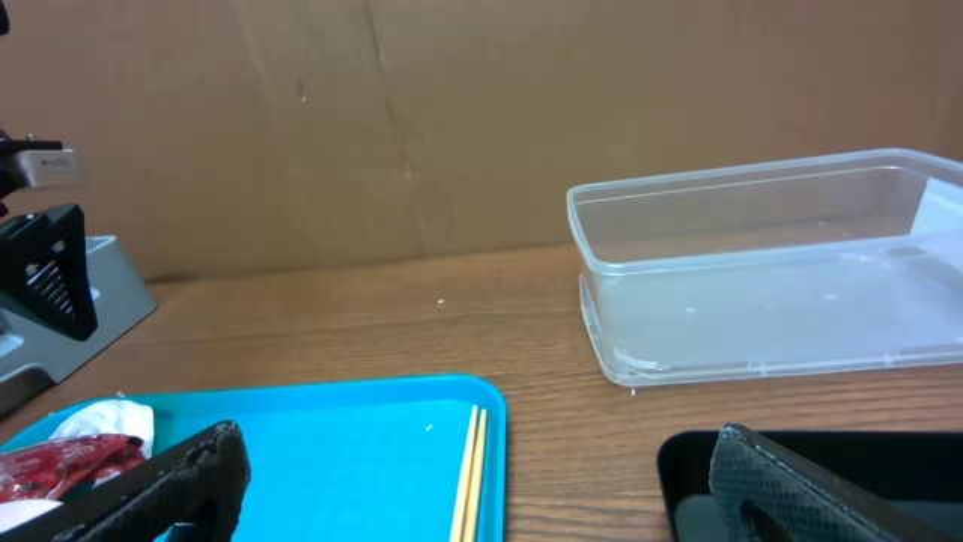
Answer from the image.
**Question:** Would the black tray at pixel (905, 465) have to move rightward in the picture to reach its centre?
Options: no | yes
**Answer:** no

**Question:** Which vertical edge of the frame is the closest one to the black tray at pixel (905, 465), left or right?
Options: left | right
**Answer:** right

